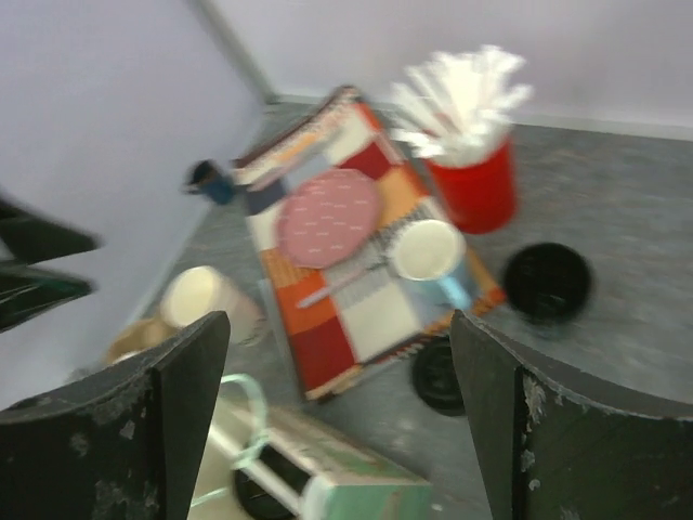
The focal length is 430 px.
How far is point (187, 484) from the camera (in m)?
0.11
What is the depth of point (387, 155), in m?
0.74
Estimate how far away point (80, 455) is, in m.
0.07
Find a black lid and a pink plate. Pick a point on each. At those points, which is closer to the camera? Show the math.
Black lid: pixel (547, 278), depth: about 48.9 cm
Pink plate: pixel (328, 217), depth: about 72.8 cm
Compare the depths: 48.9 < 72.8
Answer: black lid
